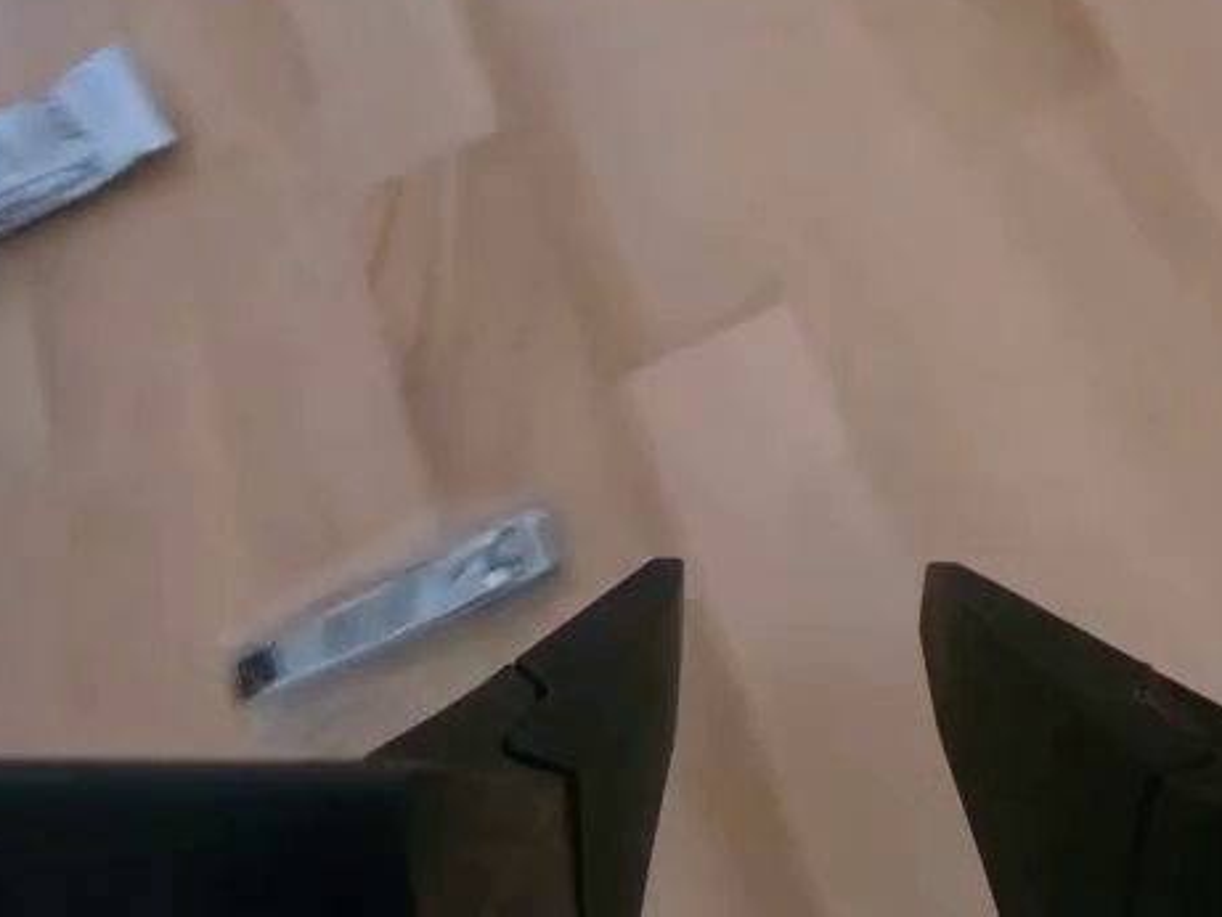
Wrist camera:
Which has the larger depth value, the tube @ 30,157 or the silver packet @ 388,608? The tube
